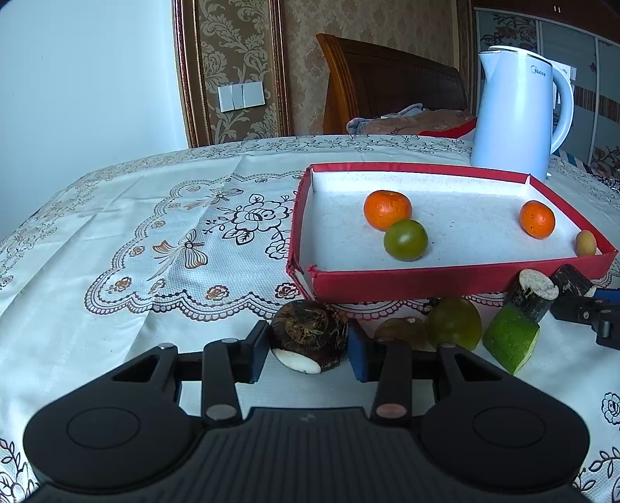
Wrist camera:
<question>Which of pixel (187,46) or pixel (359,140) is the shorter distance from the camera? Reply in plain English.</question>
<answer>Pixel (359,140) is closer.</answer>
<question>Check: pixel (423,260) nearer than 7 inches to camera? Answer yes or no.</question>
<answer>No.</answer>
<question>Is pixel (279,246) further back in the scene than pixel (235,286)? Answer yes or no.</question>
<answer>Yes.</answer>
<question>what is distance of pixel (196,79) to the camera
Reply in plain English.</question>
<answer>Approximately 28.3 inches.</answer>
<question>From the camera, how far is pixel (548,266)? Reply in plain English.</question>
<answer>About 6.4 inches from the camera.</answer>
